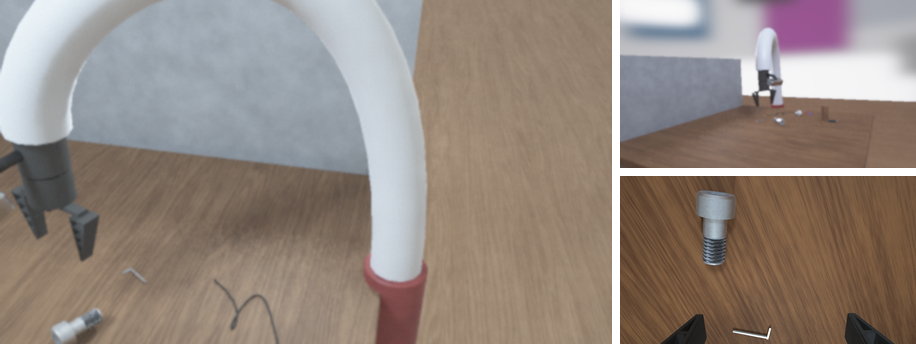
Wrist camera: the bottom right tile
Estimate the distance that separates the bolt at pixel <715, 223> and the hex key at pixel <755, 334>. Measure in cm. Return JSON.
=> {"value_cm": 13.3}
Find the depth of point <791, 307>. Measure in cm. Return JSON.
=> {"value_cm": 22.6}
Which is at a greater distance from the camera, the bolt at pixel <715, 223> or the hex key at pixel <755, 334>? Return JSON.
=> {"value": "hex key"}
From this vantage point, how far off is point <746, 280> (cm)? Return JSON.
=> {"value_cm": 21.6}
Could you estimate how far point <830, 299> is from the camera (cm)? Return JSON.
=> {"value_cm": 22.1}
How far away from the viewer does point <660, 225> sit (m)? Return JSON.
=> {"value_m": 0.198}
